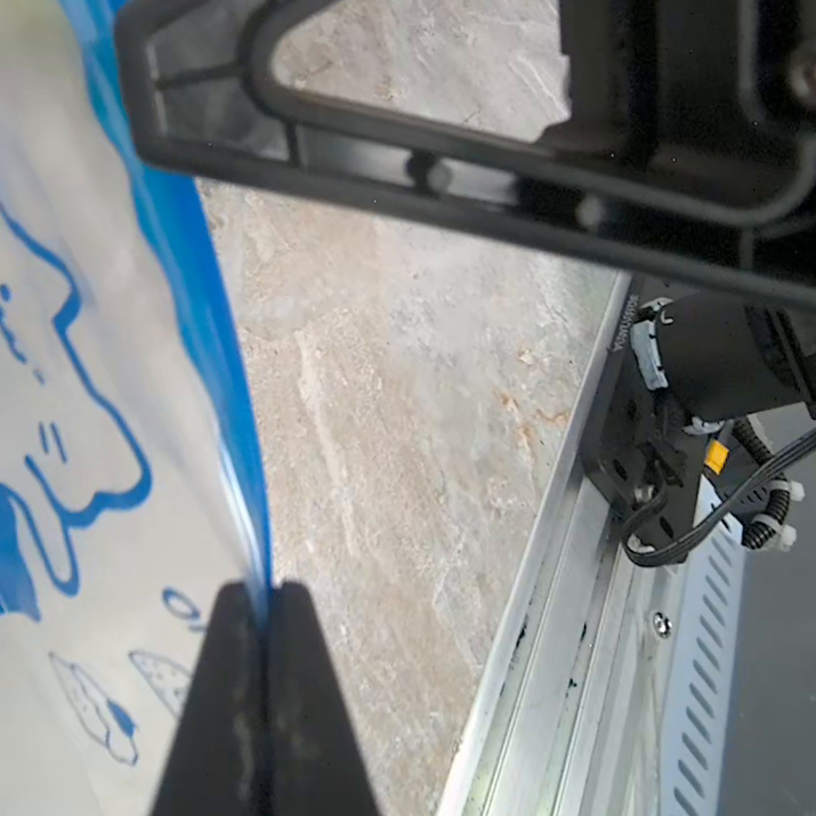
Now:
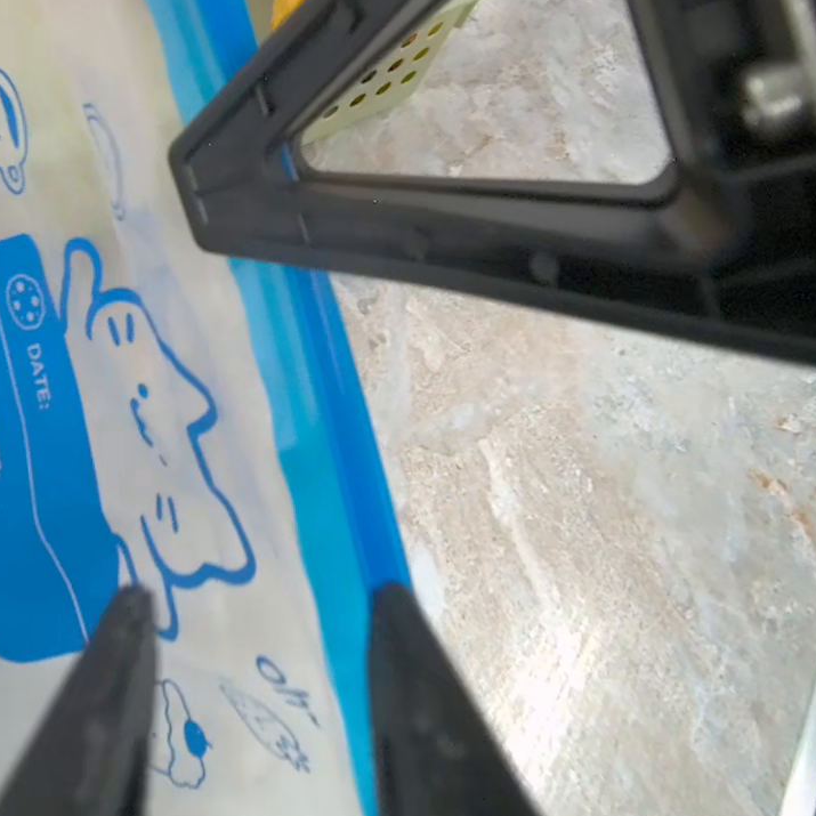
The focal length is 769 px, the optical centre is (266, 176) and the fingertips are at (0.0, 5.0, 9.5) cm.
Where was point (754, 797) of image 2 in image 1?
[472, 647]
